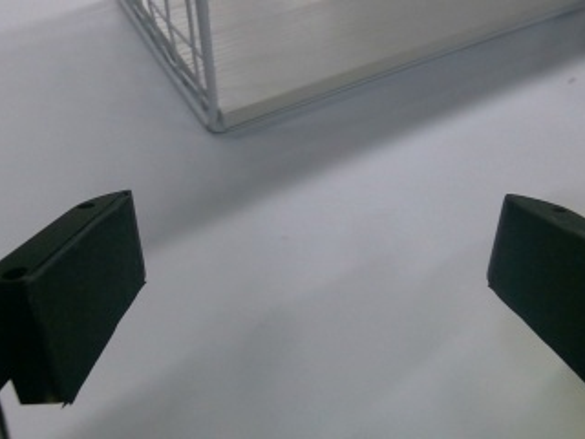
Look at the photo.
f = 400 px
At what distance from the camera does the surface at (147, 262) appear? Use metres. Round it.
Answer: 0.15 metres.
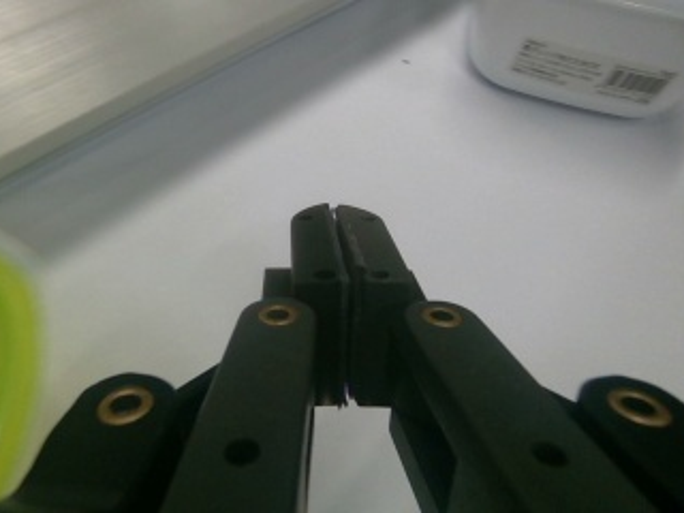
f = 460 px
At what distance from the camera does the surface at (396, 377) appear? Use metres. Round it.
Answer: 0.08 metres.
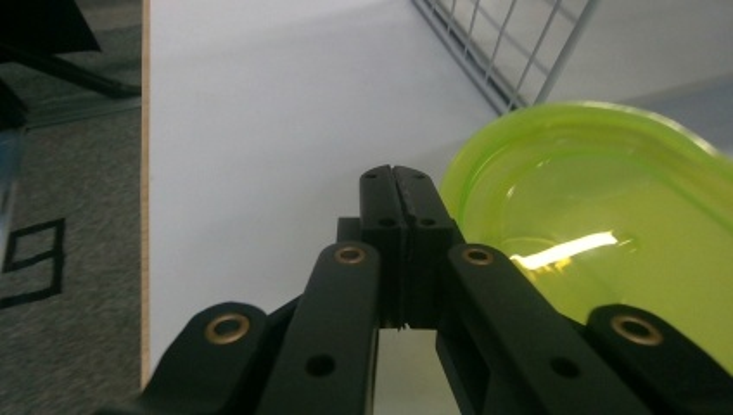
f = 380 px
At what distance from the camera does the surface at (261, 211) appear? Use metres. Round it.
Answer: 0.16 metres.
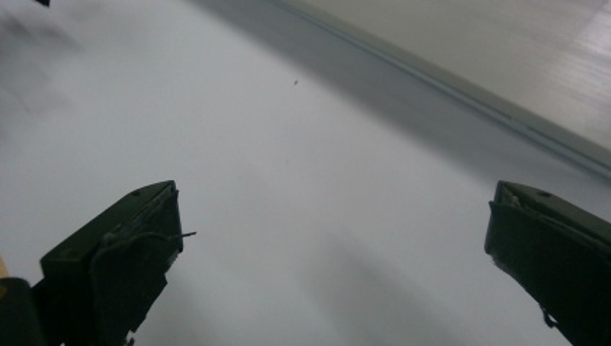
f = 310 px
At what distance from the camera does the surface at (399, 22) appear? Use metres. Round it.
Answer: 0.21 metres.
